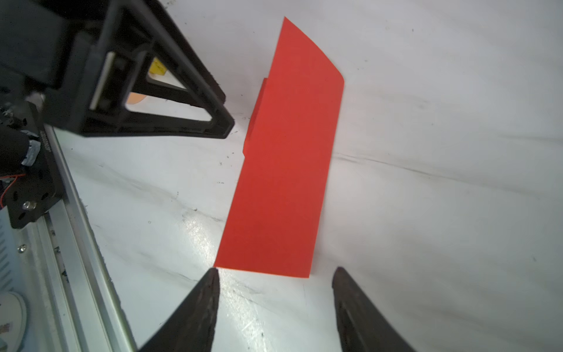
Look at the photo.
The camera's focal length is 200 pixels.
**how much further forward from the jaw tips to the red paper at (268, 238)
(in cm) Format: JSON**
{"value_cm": 4.5}

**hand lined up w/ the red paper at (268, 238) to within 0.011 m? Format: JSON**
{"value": false}

